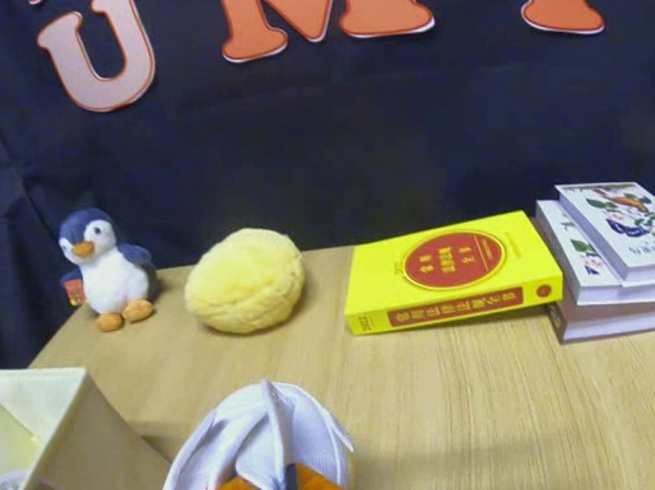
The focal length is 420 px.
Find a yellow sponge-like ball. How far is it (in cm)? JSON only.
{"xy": [244, 283], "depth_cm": 53.4}
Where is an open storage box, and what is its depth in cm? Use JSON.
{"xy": [84, 457], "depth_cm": 29.0}
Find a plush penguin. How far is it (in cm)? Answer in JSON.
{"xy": [106, 267], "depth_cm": 65.9}
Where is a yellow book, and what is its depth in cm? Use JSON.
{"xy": [451, 271], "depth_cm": 47.5}
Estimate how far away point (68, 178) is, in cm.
90.5
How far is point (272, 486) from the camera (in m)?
0.122
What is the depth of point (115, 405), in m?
0.522
